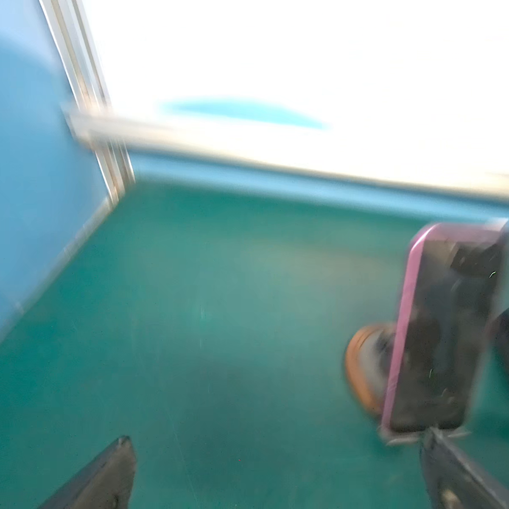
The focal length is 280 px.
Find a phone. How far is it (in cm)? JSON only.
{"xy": [443, 329], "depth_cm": 17.9}
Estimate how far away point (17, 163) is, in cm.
30.6
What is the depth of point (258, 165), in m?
0.378
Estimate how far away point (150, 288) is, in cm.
28.8
